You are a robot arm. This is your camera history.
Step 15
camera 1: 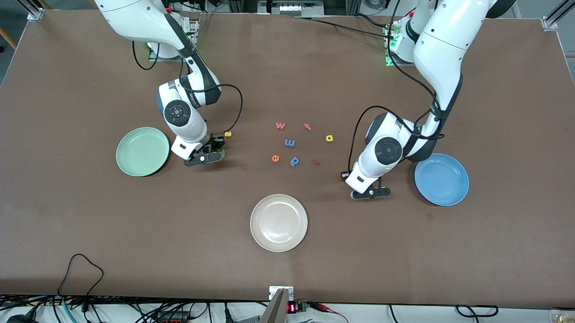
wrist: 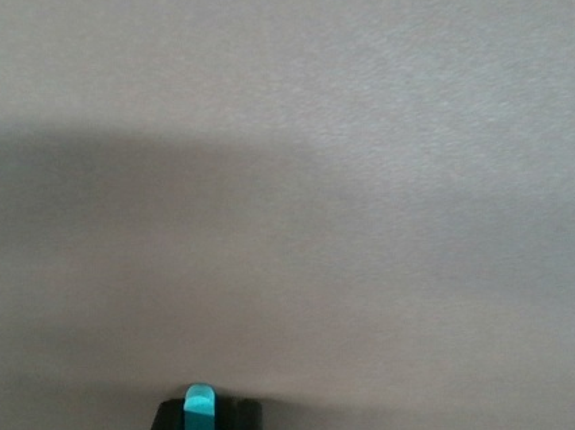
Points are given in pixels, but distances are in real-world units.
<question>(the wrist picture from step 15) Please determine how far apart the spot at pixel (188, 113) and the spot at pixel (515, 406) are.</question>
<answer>approx. 13.3 cm</answer>
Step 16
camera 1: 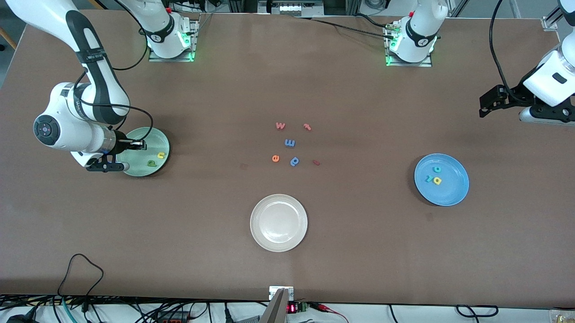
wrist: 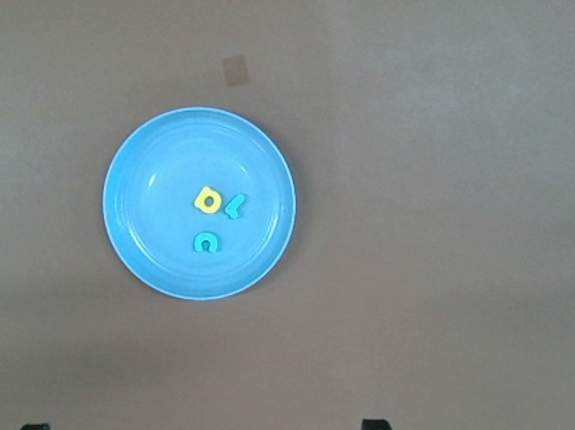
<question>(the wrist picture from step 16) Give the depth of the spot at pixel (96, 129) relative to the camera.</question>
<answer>approx. 54.1 cm</answer>
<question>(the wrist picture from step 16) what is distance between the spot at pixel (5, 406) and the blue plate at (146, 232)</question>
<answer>approx. 26.3 cm</answer>
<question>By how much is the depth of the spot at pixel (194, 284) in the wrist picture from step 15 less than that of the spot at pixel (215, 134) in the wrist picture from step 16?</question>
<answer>39.3 cm</answer>
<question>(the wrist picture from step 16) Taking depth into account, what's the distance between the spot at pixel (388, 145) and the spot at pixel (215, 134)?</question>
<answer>approx. 18.1 cm</answer>
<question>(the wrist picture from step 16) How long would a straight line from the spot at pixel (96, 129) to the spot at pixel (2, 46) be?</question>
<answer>approx. 13.0 cm</answer>
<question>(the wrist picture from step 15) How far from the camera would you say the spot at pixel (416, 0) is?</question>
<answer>approx. 14.5 cm</answer>
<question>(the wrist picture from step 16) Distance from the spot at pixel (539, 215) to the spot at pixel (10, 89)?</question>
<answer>approx. 57.6 cm</answer>
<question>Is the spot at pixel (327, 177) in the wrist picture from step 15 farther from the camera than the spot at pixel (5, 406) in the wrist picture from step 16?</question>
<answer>no</answer>
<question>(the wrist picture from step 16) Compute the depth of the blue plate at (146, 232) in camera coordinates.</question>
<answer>approx. 54.6 cm</answer>
